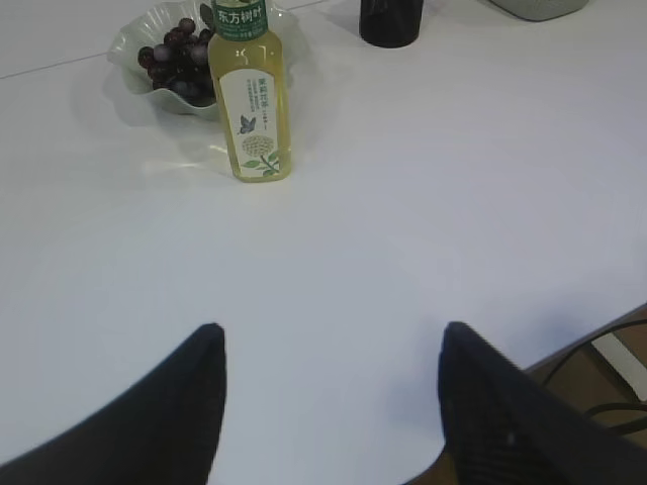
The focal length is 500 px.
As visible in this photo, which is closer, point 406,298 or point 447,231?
point 406,298

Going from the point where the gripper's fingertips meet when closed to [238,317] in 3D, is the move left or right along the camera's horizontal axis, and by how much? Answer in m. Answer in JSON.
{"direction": "left", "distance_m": 0.071}

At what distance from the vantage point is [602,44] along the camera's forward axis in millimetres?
654

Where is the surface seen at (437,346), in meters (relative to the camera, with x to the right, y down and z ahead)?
(0.088, 0.093, 0.384)

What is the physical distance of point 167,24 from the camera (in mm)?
604

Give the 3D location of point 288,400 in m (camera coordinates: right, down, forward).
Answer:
(-0.025, 0.125, 0.358)

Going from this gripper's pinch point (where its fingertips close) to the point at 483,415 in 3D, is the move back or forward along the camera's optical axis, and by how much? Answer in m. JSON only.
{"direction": "back", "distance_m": 0.027}

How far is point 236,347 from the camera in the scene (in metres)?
0.38

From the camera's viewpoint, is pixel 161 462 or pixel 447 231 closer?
pixel 161 462

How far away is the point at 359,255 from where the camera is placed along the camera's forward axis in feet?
1.44

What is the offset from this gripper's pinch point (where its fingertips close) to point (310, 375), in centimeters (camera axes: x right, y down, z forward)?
(-1.2, 7.9, 24.9)

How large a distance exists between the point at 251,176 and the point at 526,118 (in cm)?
31.3

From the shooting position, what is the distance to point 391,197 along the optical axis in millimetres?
484

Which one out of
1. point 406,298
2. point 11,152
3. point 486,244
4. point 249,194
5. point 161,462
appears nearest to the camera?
point 161,462

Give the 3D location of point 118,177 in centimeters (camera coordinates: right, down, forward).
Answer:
(-20.6, -4.9, 50.3)

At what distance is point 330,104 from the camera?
578 mm

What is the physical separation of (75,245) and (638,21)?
0.76m

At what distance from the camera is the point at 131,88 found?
1.733 feet

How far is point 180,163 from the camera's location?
0.52 metres

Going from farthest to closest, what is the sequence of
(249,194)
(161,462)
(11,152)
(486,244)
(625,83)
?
(625,83), (11,152), (249,194), (486,244), (161,462)

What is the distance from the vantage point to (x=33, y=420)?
1.148 ft

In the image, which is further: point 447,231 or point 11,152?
point 11,152

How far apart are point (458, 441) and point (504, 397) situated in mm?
27

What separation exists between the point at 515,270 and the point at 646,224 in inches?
5.56

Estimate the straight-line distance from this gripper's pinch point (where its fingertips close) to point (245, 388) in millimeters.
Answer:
265

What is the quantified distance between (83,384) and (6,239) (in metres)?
0.17

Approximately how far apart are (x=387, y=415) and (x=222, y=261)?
0.619 ft
